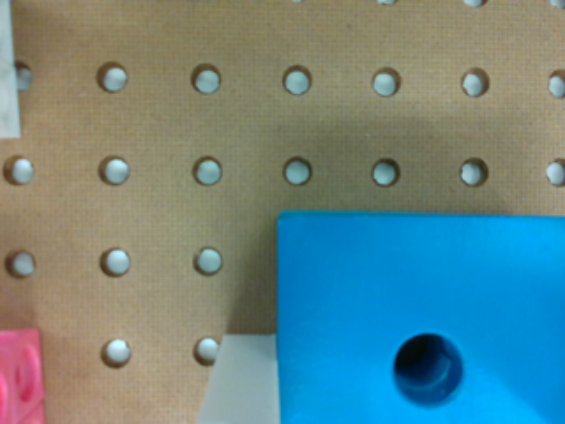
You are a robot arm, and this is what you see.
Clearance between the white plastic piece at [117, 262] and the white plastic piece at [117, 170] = 0.018 m
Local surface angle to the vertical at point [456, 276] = 89 degrees
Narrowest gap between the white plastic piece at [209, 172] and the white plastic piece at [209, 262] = 0.017 m
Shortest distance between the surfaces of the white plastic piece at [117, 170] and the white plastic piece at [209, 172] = 0.018 m
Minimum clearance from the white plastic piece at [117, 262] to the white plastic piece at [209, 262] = 0.018 m
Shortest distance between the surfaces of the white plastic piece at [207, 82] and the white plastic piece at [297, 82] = 0.018 m
